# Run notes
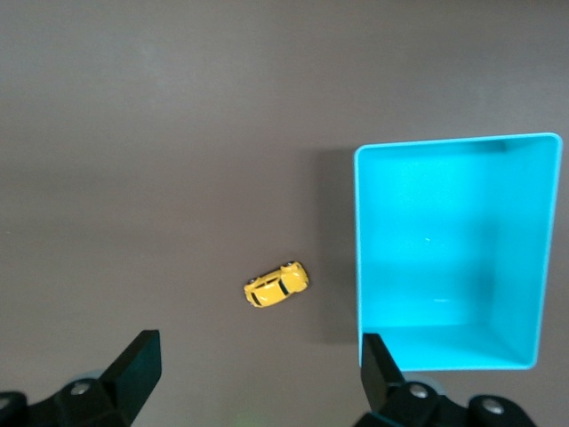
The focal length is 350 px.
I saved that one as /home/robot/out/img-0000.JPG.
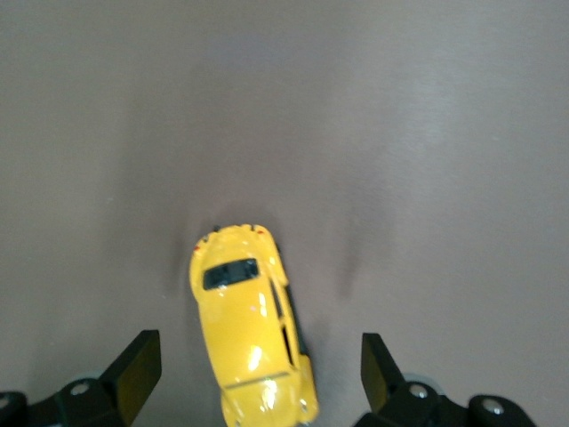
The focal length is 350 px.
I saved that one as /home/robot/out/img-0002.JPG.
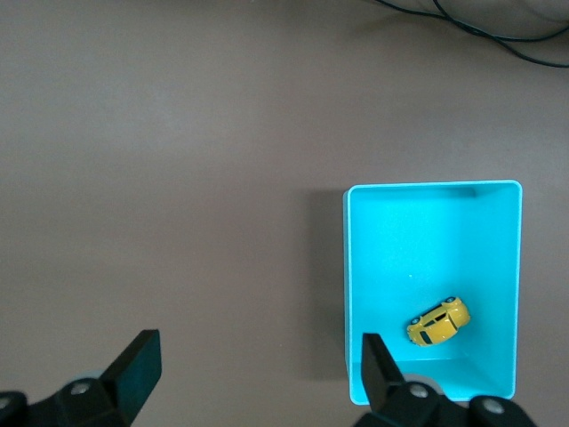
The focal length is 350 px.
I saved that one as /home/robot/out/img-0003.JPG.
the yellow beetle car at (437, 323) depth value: 21.9 in
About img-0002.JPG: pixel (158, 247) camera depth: 7.4 in
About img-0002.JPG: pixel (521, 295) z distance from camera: 7.4 in
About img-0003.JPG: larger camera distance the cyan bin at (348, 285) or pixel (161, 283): pixel (161, 283)
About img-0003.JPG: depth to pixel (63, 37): 21.7 in
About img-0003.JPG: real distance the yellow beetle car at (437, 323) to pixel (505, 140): 12.6 in
